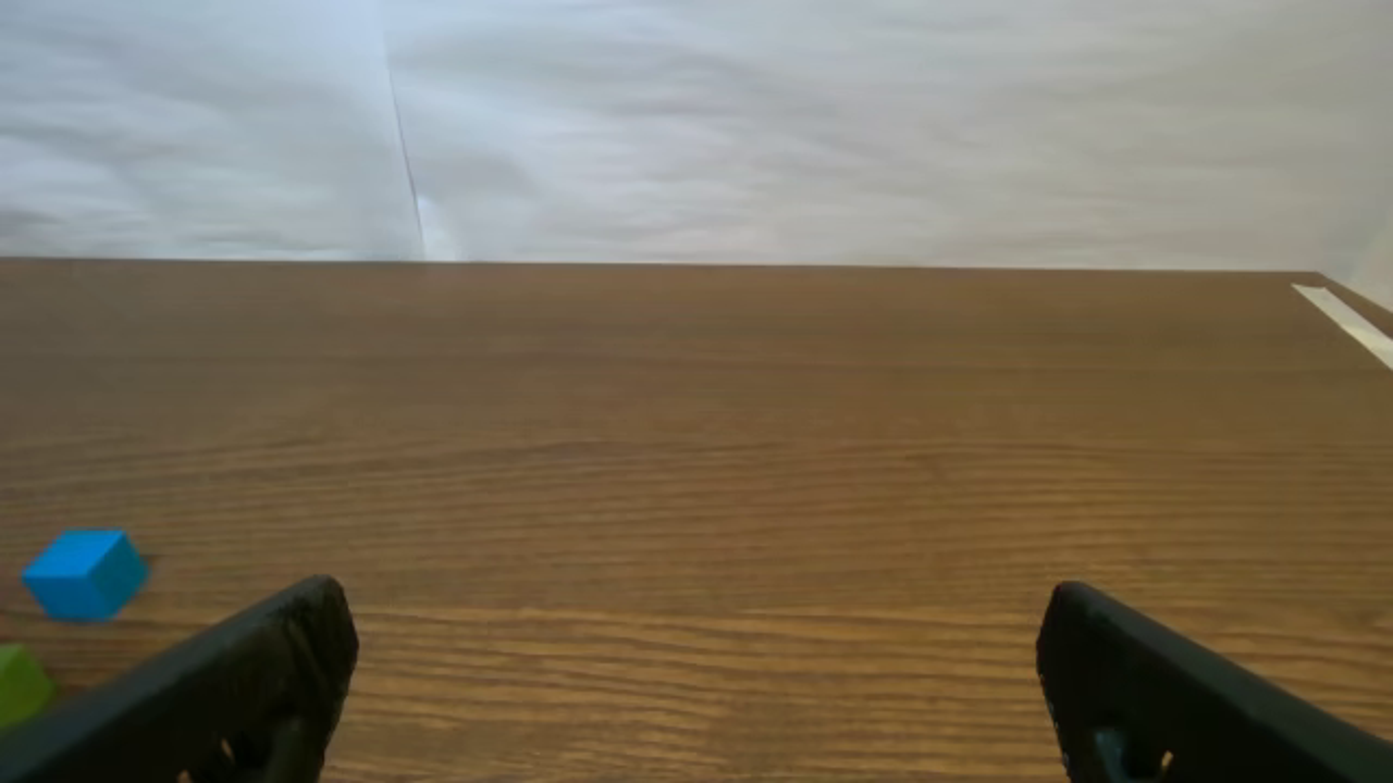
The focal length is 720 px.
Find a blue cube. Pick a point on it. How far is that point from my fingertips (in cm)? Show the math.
Where the fingertips would meet: pixel (695, 618), depth ~ 9.9 cm
Blue cube: pixel (90, 570), depth ~ 29.4 cm
Forward = object depth - fingertip depth = 29.4 - 9.9 = 19.5 cm
Right of the fingertips ~ -25.1 cm
Down from the fingertips ~ 4.1 cm
Distance = sqrt(forward**2 + right**2 + down**2) = sqrt(19.5**2 + (-25.1)**2 + 4.1**2) = 32.0 cm
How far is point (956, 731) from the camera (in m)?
0.27
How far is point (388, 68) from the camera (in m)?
0.55
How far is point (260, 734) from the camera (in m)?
0.08
